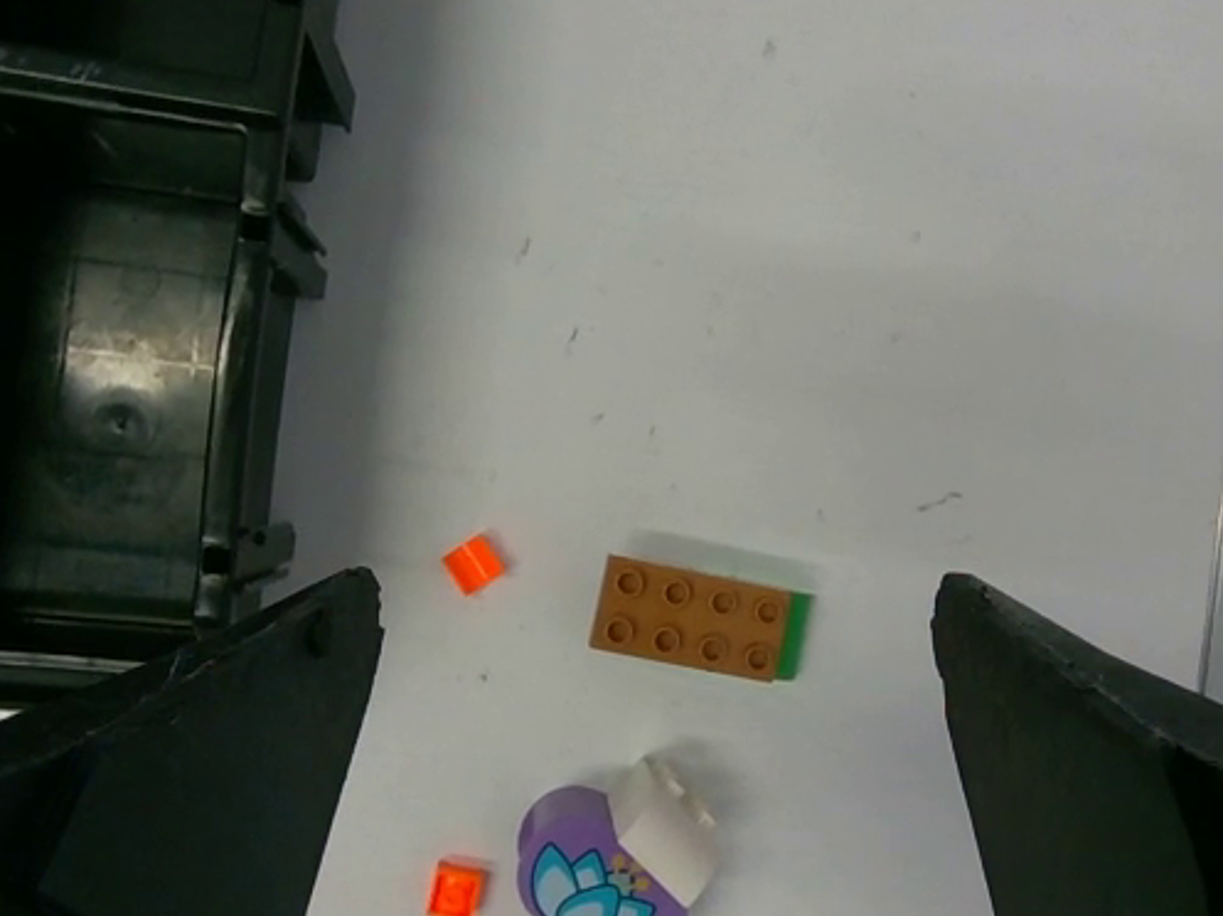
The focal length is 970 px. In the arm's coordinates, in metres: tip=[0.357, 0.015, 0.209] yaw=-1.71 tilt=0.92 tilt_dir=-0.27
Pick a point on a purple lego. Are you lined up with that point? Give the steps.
Purple lego: pixel (594, 897)
Spot straight below the gripper: (588, 546)
Error right in the image: about 0.001 m
Error up in the image: about -0.113 m
Image right, in the arm's axes = (cos(yaw), sin(yaw)) = (cos(-1.71), sin(-1.71)) = (-0.139, -0.990)
Image up, in the arm's axes = (-sin(yaw), cos(yaw)) = (0.990, -0.139)
Move = error right * image right + error up * image up = 0.001 * (-0.139, -0.990) + (-0.113) * (0.990, -0.139) = (-0.112, 0.015) m
New position = tip + move = (0.357, 0.015) + (-0.112, 0.015) = (0.245, 0.030) m
Distance to move = sqrt((-0.112)^2 + 0.015^2) = 0.113 m
Lined up (within 0.02 m)? 0.113 >= 0.02, so no
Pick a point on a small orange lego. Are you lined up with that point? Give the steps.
Small orange lego: pixel (473, 562)
Spot straight below the gripper: (588, 546)
Error right in the image: about -0.040 m
Error up in the image: about -0.006 m
Image right, in the arm's axes = (cos(yaw), sin(yaw)) = (cos(-1.71), sin(-1.71)) = (-0.139, -0.990)
Image up, in the arm's axes = (-sin(yaw), cos(yaw)) = (0.990, -0.139)
Move = error right * image right + error up * image up = -0.040 * (-0.139, -0.990) + (-0.006) * (0.990, -0.139) = (0.000, 0.040) m
New position = tip + move = (0.357, 0.015) + (0.000, 0.040) = (0.357, 0.055) m
Distance to move = sqrt(0.000^2 + 0.040^2) = 0.040 m
Lined up (within 0.02 m)? 0.040 >= 0.02, so no
